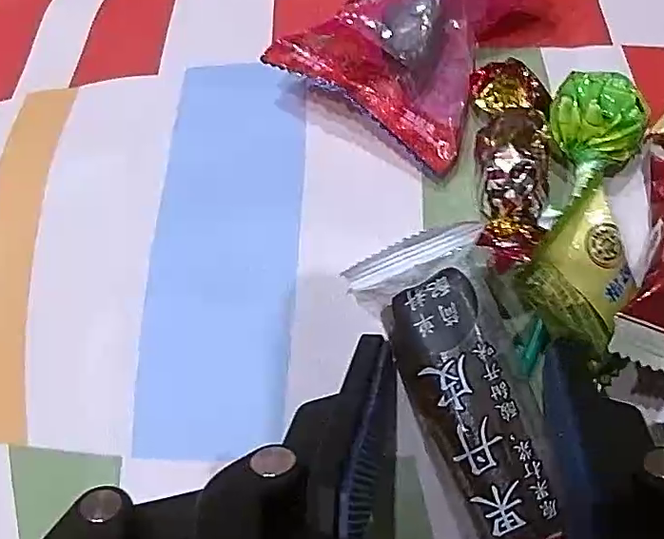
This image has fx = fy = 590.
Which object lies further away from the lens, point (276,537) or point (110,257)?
point (110,257)

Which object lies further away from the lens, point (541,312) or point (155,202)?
point (155,202)

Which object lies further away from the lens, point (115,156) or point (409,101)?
point (115,156)

